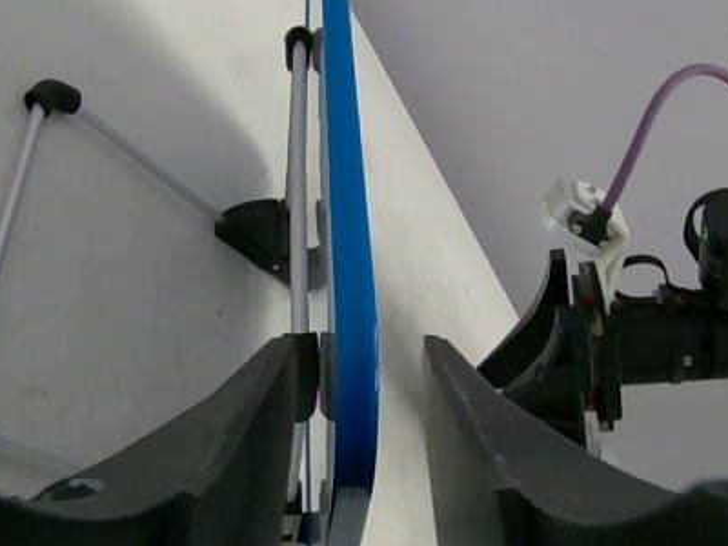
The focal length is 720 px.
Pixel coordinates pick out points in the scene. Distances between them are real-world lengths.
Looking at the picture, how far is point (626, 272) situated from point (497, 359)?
16.23 inches

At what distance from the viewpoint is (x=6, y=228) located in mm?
247

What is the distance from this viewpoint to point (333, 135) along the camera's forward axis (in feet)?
0.40

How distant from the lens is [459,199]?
0.87 metres

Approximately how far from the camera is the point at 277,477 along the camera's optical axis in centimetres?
12.8

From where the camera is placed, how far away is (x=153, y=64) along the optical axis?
37.5 cm

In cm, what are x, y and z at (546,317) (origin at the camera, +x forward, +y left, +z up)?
(49.3, -12.6, -3.1)

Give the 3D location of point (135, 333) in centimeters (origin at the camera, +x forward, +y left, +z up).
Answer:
(28.3, 9.0, -2.4)

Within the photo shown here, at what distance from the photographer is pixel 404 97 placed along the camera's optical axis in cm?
83.6

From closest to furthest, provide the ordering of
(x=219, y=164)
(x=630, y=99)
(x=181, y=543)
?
1. (x=181, y=543)
2. (x=219, y=164)
3. (x=630, y=99)

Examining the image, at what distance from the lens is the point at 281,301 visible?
0.39 metres

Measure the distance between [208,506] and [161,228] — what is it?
0.27 metres

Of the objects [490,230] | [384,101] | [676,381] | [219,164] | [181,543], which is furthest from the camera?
[490,230]

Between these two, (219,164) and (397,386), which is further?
(397,386)

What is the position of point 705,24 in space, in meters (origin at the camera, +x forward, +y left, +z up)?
(0.738, -0.356, 0.259)

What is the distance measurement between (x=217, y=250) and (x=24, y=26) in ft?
0.43

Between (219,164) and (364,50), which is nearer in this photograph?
(219,164)

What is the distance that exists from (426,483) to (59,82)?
315 millimetres

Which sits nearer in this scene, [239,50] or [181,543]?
[181,543]

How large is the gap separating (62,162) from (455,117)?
608 mm

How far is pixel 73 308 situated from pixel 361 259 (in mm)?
188

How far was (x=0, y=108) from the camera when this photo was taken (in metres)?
0.27

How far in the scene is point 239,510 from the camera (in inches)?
3.64
